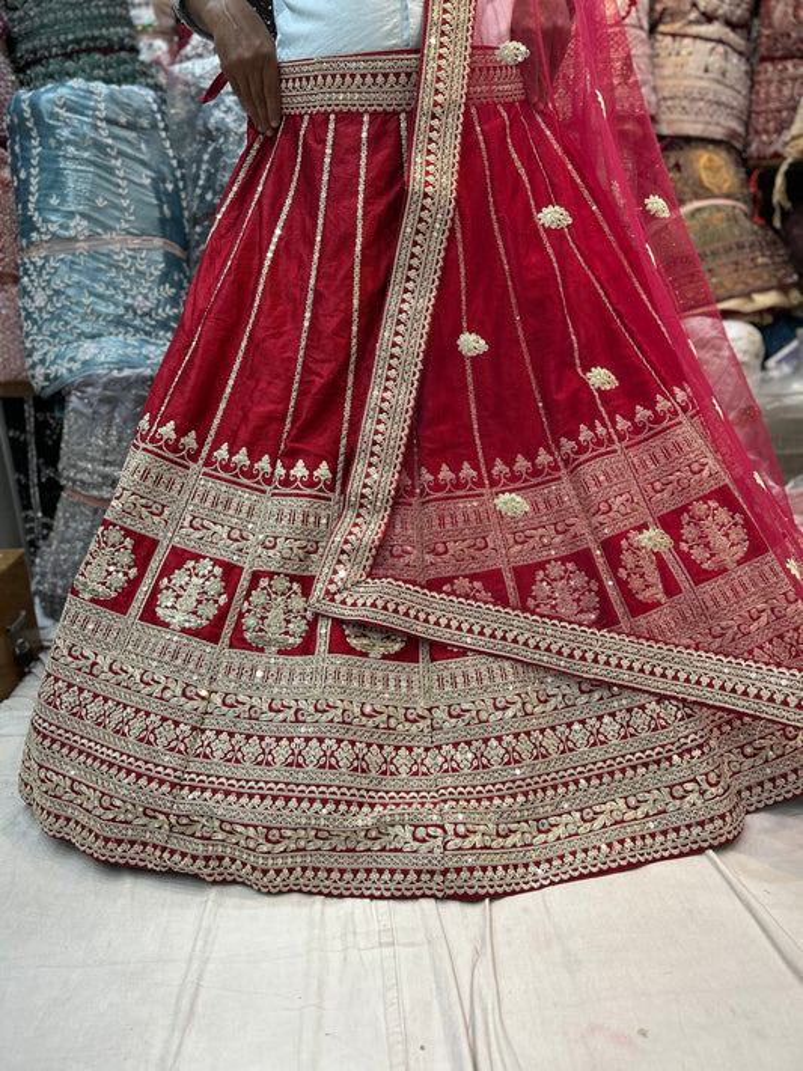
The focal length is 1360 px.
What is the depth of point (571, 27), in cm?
188.2
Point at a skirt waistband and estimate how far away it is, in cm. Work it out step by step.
Position in the image: (384, 82)
Edges: (282, 85), (520, 79)
Size in pixels = √((520 − 282)² + (85 − 79)²) = 238 px
Real size ≈ 32.0 cm
Distance from the camera = focal length × real size / size in pixels = 1360 × 32.0 / 238 = 182.9 cm
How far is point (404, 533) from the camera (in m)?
1.813
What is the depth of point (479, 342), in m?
1.828
